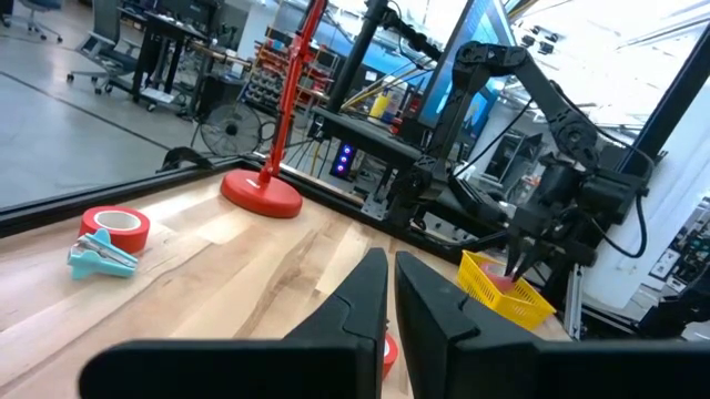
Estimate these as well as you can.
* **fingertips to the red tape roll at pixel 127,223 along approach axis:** 26.3cm
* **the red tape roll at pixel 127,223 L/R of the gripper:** left
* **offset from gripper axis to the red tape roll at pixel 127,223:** left 26.5cm, down 9.9cm
